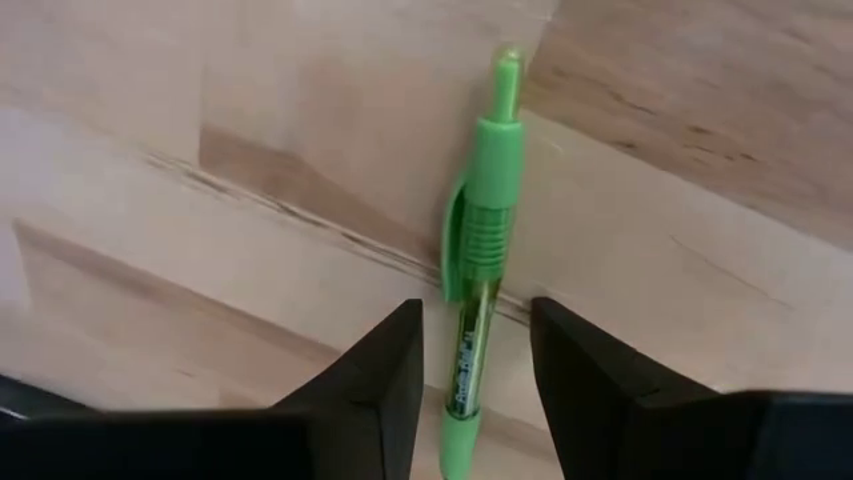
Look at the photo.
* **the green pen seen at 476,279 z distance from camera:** 10 cm.
